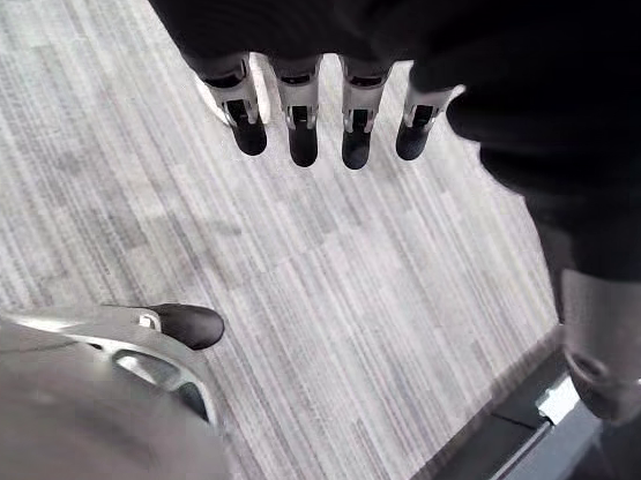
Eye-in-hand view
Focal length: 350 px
I'd like the distance from the camera to point <29, 121>. Roughly is fine. Reply in plain English. Answer: 539 mm or so.
I'd like the distance from the camera to point <132, 465>. Roughly is fine. Reply in plain English. Answer: 157 mm or so.
I'd like the distance from the camera to point <456, 390>. Roughly is fine. Reply in plain English. Answer: 684 mm or so.
I'd like the distance from the camera to point <472, 323>. Roughly is fine. Reply in plain English. Answer: 725 mm or so.
I'd like the distance from the camera to point <393, 272>. Roughly is fine. Reply in plain English. Answer: 687 mm or so.
